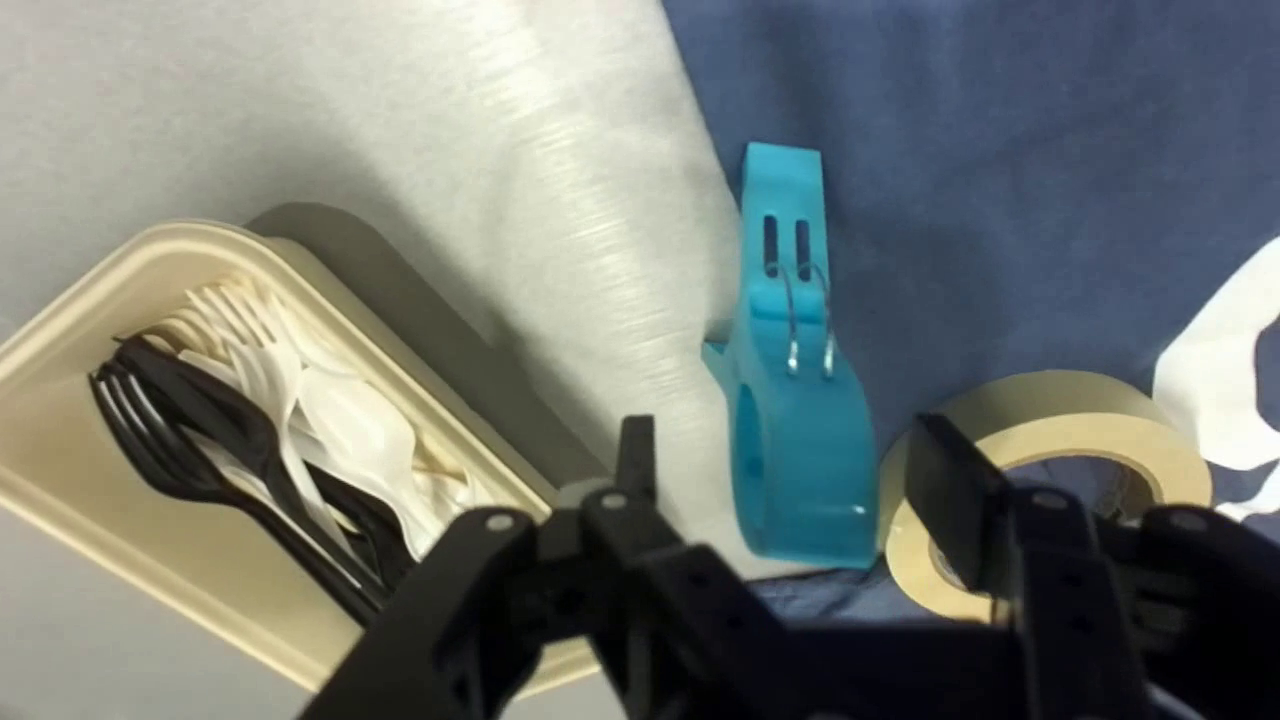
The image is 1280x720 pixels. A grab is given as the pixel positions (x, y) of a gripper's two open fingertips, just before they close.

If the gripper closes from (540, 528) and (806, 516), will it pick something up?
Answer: No

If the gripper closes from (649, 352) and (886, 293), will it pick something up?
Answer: No

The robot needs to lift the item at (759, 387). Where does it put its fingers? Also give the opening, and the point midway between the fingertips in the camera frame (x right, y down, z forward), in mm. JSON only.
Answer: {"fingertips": [[712, 399], [912, 415]], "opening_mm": 45, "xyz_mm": [38, 10, 164]}

